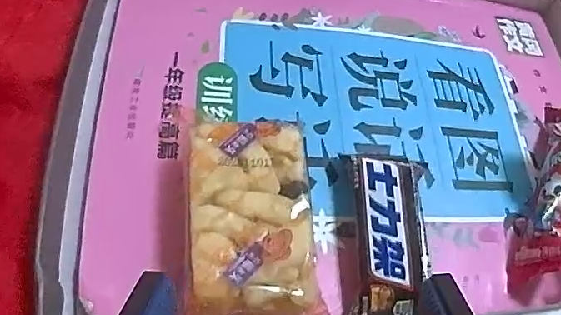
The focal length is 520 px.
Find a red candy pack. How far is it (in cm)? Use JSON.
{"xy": [543, 222], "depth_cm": 22.4}
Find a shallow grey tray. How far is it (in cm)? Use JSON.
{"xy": [80, 113], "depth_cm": 20.9}
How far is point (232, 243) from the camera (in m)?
0.18
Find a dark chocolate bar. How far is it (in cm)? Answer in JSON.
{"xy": [386, 238], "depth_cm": 20.6}
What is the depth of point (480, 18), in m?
0.32
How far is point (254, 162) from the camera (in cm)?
19.8
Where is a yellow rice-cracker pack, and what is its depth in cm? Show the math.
Position in the image: (247, 226)
Edge pixels: (188, 229), (312, 229)
Size in the image = 312 - 188 = 124 px
Physical size: about 4.5 cm
Depth = focal length * physical size / size in the image = 520 * 4.5 / 124 = 18.9 cm
